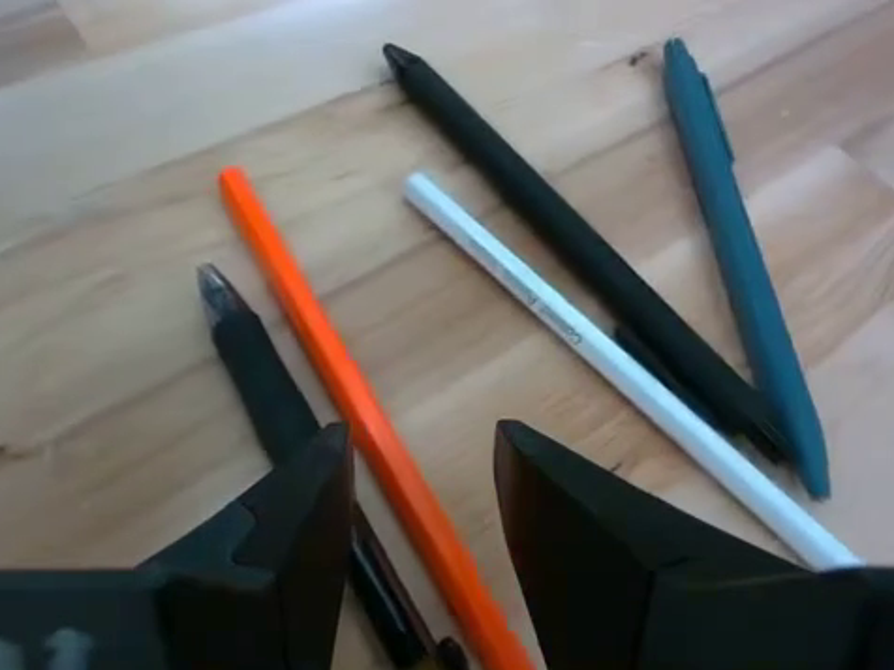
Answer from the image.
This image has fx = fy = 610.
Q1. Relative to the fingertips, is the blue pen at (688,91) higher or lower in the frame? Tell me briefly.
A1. In the frame, the blue pen at (688,91) appears higher than the fingertips.

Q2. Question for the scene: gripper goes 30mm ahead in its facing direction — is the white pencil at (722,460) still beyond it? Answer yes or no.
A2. No

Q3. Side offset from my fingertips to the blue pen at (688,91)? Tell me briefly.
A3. Should be 88mm right.

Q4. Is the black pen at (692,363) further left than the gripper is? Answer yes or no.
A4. No

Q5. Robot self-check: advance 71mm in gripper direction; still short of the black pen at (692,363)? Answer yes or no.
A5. No

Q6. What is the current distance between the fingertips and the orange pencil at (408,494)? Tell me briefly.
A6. 13mm, roughly.

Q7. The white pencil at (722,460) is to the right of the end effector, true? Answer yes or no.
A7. Yes

